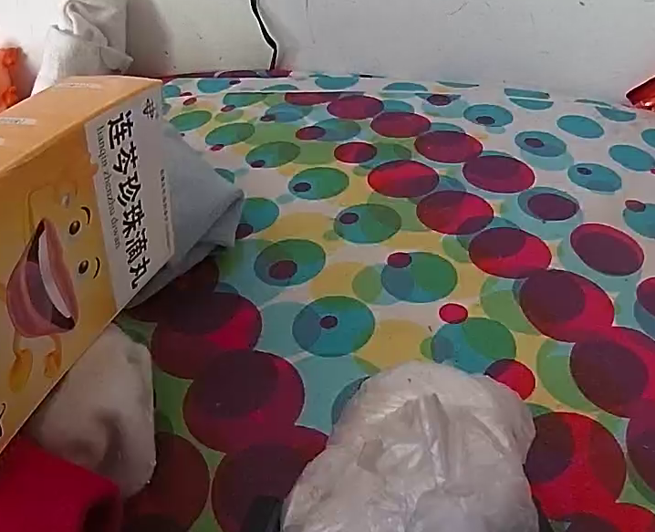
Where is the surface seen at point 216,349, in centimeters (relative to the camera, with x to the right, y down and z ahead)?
(-3.4, 2.5, 16.6)

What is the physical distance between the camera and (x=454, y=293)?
0.17 meters

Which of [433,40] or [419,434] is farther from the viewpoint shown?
[433,40]

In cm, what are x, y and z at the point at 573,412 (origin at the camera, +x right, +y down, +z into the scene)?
(6.6, 3.8, 13.6)

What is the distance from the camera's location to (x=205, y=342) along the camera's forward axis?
169 millimetres

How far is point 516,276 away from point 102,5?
27.6 cm

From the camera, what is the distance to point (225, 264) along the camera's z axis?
19.6 centimetres

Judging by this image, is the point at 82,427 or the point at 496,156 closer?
the point at 82,427

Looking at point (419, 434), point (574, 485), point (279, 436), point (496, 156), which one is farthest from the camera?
point (496, 156)

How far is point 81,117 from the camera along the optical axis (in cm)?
10.4

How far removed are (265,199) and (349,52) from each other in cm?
13.5

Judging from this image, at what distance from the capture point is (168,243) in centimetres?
14.7

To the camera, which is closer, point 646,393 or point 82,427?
point 82,427

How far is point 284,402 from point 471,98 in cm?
20.5

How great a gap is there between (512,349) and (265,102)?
0.20m

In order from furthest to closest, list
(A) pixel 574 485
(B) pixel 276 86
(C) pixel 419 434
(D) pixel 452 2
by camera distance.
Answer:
1. (B) pixel 276 86
2. (D) pixel 452 2
3. (A) pixel 574 485
4. (C) pixel 419 434

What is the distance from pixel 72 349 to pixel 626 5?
29.8cm

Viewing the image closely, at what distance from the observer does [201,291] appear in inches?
7.34

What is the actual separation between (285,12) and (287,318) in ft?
0.68

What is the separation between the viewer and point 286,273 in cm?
18.9

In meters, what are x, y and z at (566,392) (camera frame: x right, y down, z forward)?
(0.066, 0.034, 0.141)

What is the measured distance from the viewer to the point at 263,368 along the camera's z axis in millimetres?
159

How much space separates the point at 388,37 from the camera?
29.9 centimetres
